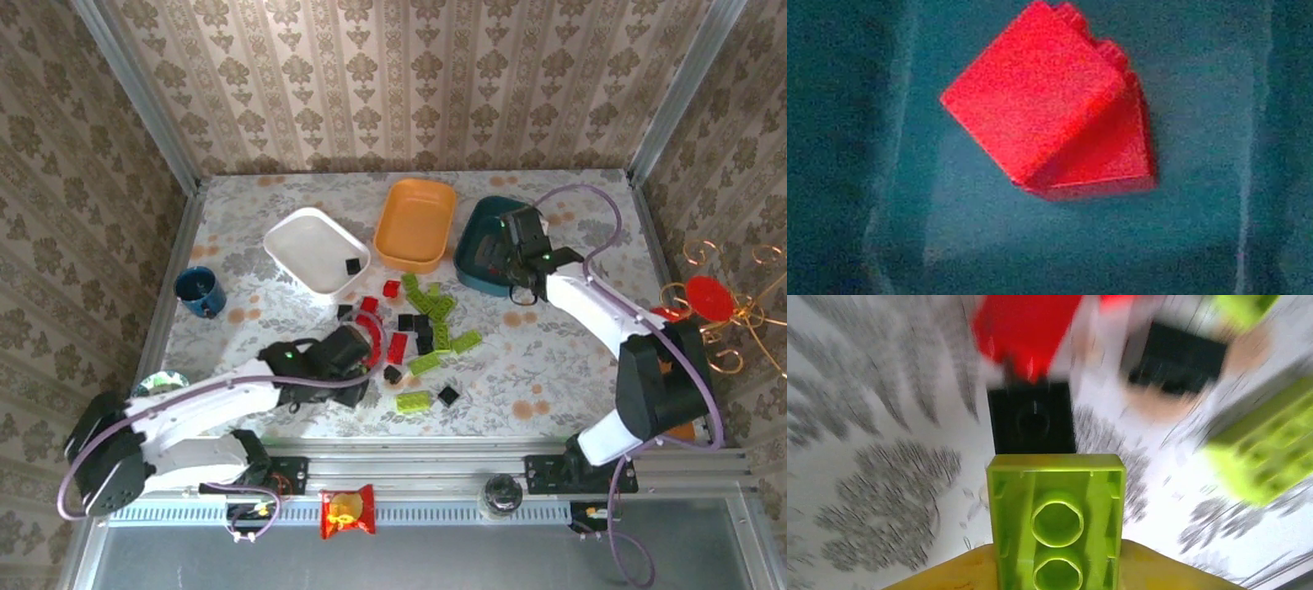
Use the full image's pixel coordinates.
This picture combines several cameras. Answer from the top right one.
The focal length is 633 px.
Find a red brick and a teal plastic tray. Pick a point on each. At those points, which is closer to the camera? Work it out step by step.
Red brick: pixel (1045, 94), depth ≈ 16.1 cm
Teal plastic tray: pixel (811, 86), depth ≈ 20.6 cm
Comparison: 16.1 < 20.6
Closer: red brick
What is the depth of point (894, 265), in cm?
23.0
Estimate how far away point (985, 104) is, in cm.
16.5
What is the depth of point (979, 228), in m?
0.225
